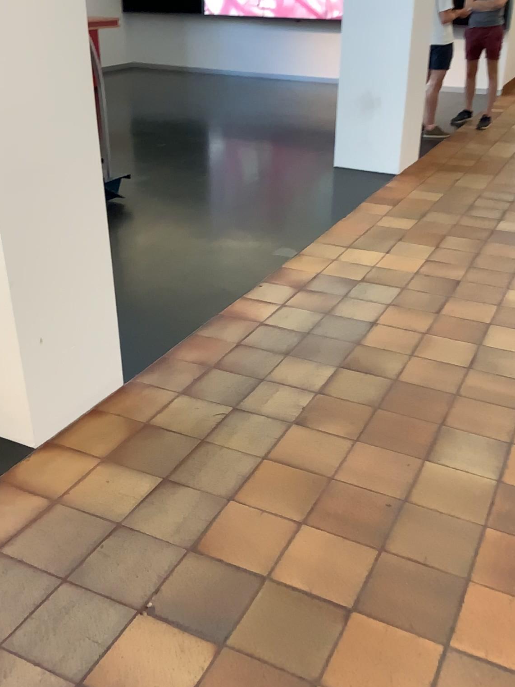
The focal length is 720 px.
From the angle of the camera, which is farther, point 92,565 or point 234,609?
point 92,565

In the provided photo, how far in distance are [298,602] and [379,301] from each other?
2071mm

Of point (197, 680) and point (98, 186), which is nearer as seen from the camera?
point (197, 680)

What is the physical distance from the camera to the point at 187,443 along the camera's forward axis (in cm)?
261

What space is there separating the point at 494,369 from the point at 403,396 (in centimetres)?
50

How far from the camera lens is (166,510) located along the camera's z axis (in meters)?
2.28

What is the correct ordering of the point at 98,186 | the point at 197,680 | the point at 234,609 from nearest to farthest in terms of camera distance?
the point at 197,680 < the point at 234,609 < the point at 98,186

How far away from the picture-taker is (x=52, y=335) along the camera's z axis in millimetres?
2541

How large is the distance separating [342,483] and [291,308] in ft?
4.66

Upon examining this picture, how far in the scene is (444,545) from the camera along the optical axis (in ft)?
7.03

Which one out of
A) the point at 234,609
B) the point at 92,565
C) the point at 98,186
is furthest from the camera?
the point at 98,186

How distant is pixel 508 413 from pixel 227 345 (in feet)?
4.09

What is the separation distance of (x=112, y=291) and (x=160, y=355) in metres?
0.67

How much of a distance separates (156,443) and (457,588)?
115 cm

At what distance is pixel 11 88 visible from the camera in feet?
7.00

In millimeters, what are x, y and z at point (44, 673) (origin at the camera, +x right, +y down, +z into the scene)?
(-508, 789, 1754)

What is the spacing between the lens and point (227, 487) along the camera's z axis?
2.39 m

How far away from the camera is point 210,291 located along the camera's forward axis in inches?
151

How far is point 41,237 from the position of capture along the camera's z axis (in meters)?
2.38

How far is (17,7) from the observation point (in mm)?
2085

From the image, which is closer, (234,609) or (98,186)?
(234,609)

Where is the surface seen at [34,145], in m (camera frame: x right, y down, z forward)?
(-0.70, -0.62, 2.26)

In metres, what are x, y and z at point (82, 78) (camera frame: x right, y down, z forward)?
(-0.58, -0.88, 2.40)
